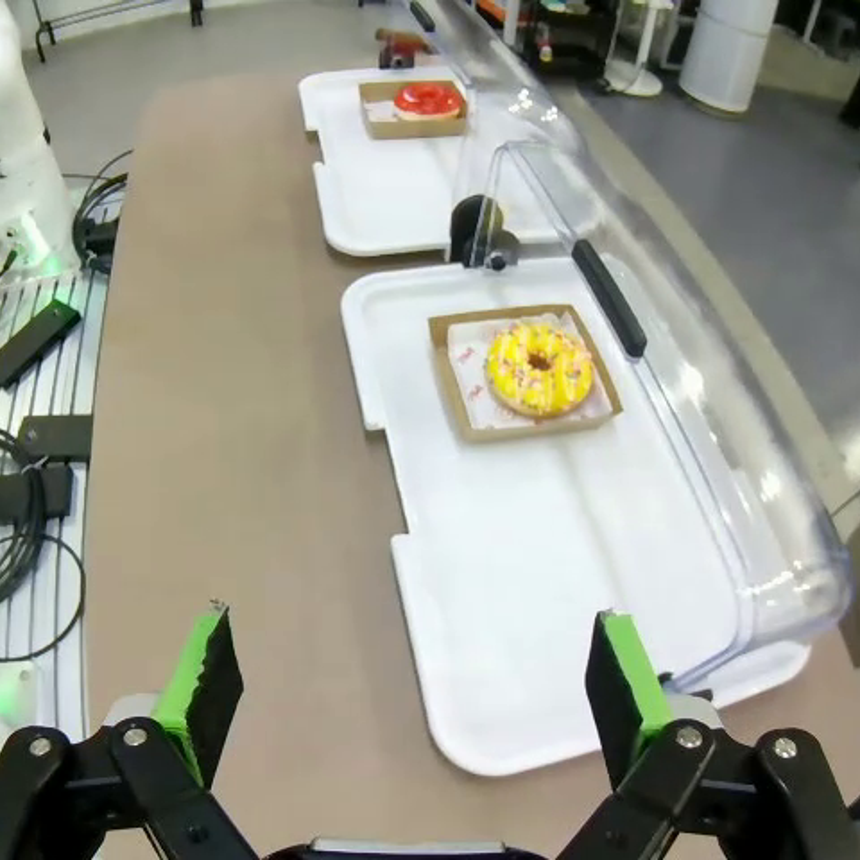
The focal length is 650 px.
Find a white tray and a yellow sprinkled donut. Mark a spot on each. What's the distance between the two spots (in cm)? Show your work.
White tray: at (533, 536), depth ≈ 48.8 cm
Yellow sprinkled donut: at (541, 371), depth ≈ 53.9 cm
Gap across the image ≈ 13.4 cm
Depth gap = 53.9 - 48.8 = 5.1 cm
Total distance = sqrt(gap across the image^2 + depth gap^2) = sqrt(13.4^2 + 5.1^2) = 14.3 cm
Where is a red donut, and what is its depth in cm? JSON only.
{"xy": [421, 99], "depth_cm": 81.2}
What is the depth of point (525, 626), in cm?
44.9
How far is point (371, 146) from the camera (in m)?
0.786
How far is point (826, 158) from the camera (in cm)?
253.9
